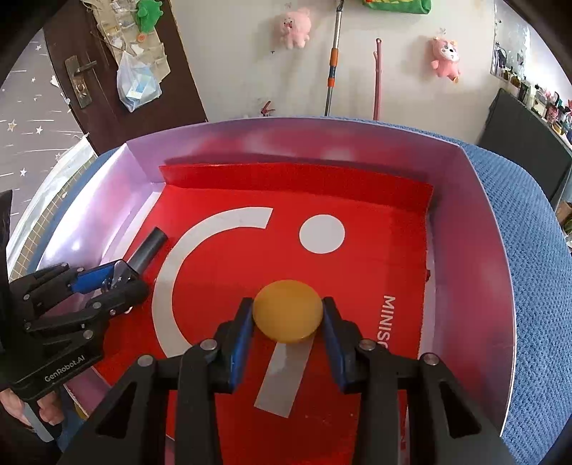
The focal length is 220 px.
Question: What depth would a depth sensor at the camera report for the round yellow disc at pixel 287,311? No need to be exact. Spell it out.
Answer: eleven centimetres

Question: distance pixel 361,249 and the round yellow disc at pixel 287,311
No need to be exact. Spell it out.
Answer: seven centimetres

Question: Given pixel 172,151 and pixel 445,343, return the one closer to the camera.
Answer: pixel 445,343

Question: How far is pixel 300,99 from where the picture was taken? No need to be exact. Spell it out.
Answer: one hundred five centimetres

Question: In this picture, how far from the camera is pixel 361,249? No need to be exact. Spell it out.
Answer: fourteen centimetres

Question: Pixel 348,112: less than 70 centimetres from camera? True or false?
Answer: false

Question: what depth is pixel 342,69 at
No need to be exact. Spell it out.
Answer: eighty-two centimetres

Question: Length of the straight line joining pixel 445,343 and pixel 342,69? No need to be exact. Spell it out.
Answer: one hundred twenty-three centimetres

